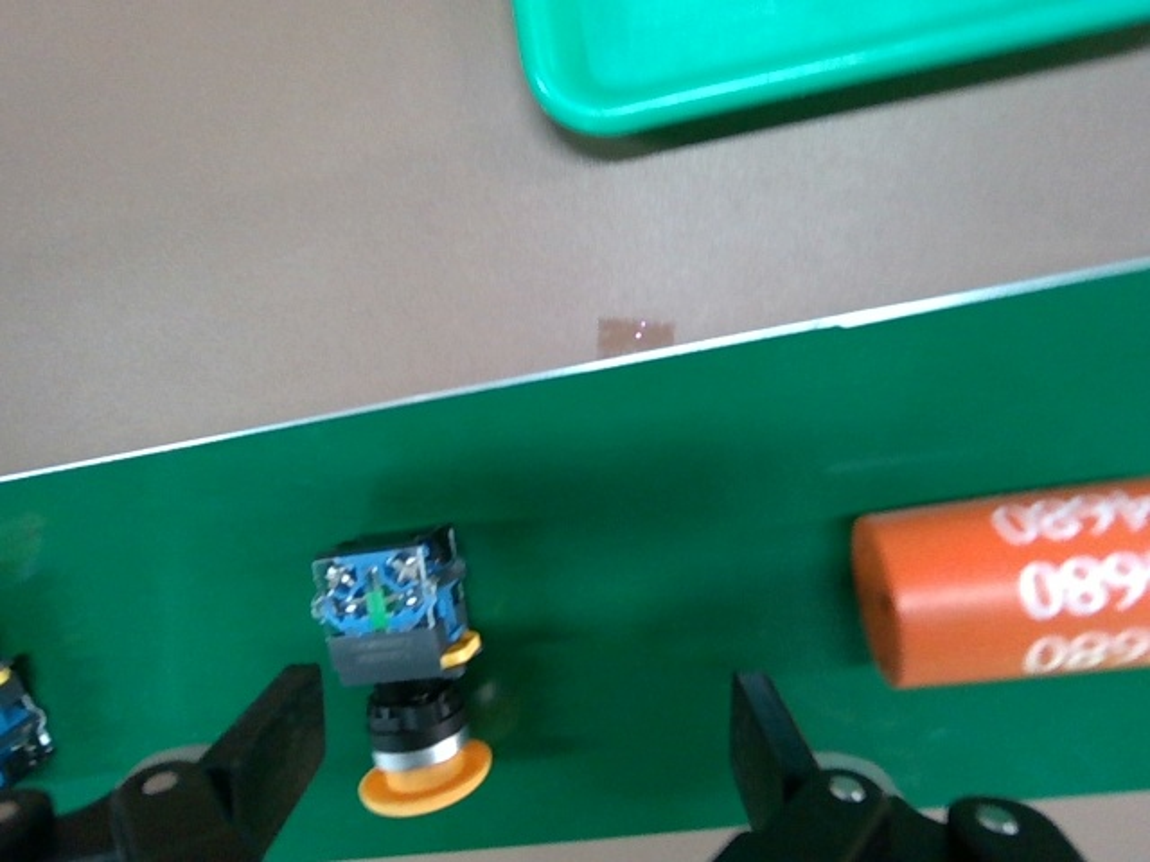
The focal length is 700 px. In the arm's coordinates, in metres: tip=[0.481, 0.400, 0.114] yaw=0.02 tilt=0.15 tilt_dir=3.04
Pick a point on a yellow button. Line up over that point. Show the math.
Yellow button: at (398, 676)
Going straight down, the gripper lands at: (566, 613)
Offset right in the picture ~ -0.041 m
Offset up in the picture ~ -0.008 m
Picture right, in the arm's axes = (cos(yaw), sin(yaw)) = (cos(0.02), sin(0.02)) = (1.000, 0.020)
Picture up, in the arm's axes = (-sin(yaw), cos(yaw)) = (-0.020, 1.000)
Move = offset right * picture right + offset up * picture up = -0.041 * (1.000, 0.020) + (-0.008) * (-0.020, 1.000) = (-0.041, -0.009) m
Goal = tip + move = (0.481, 0.400) + (-0.041, -0.009) = (0.440, 0.391) m
Length of the move = sqrt((-0.041)**2 + (-0.009)**2) = 0.042 m
Lined up already (within 0.02 m)? 0.042 >= 0.02, so no
